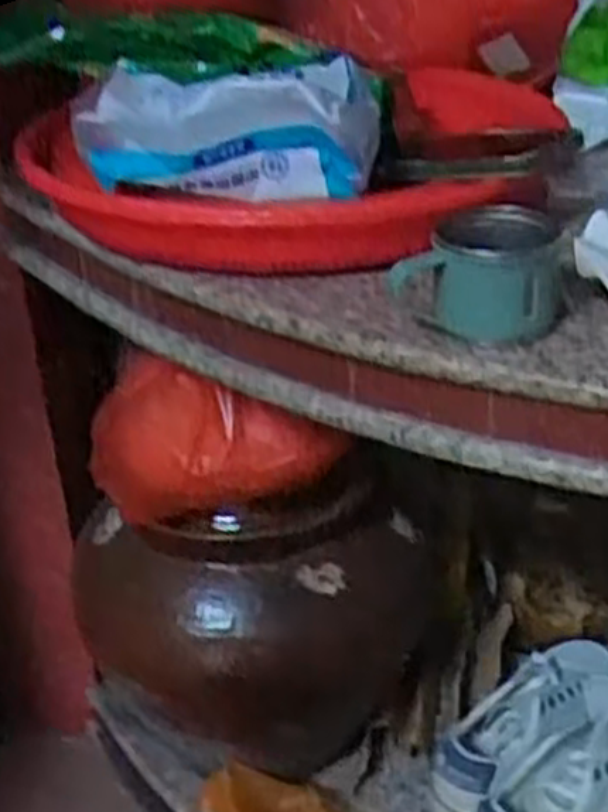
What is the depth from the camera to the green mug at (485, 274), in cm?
56.8
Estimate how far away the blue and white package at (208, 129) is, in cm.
61.6
